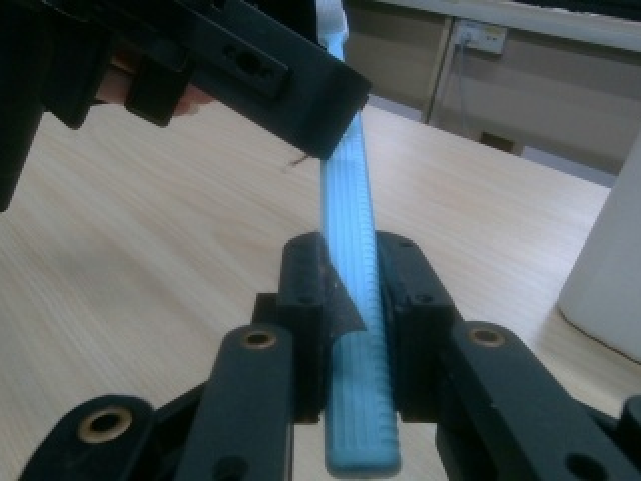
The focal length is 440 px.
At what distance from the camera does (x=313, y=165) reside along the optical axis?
0.391 metres

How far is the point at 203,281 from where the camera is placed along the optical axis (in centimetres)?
23.9

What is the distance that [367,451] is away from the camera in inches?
2.72

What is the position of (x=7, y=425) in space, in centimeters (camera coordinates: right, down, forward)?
(-11.6, 6.9, 15.7)

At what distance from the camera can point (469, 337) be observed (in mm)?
69

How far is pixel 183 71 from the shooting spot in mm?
107

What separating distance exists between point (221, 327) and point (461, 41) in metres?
1.588

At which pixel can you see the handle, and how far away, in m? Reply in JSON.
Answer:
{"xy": [355, 331], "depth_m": 0.082}

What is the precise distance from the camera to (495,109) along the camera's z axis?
1539 mm

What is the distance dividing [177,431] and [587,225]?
381 millimetres

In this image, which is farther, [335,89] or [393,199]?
[393,199]

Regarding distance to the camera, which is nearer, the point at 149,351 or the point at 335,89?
the point at 335,89

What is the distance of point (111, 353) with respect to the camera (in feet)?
0.625

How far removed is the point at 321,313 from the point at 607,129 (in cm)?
158.0

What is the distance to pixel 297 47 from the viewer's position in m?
0.103

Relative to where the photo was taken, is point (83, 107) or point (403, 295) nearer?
point (403, 295)

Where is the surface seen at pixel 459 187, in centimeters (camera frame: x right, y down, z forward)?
(12.3, -4.7, 38.9)

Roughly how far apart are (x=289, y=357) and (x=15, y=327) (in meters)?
0.190
